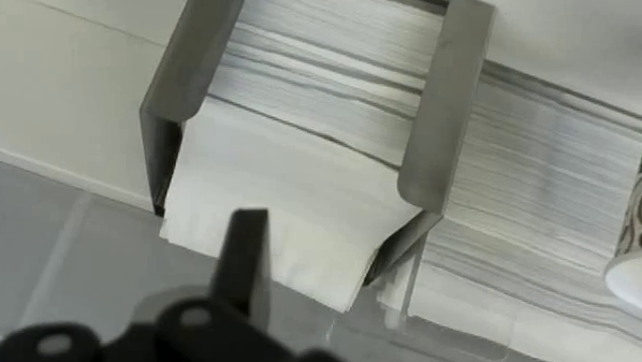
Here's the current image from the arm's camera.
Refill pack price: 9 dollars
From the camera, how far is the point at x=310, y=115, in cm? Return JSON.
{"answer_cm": 36.5}

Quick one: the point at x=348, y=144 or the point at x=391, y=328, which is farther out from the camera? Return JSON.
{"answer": "point at x=391, y=328"}

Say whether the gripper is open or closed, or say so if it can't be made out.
It can't be made out clearly

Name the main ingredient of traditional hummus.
Chickpeas

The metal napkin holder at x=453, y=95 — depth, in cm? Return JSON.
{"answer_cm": 36.0}

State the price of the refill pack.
9 dollars

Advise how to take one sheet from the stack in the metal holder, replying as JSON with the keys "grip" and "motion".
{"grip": "lightly pinch the loose edge of the front sheet only", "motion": "pull it slowly out of the open front while the holder stays still"}

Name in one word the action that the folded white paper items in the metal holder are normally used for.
Wiping

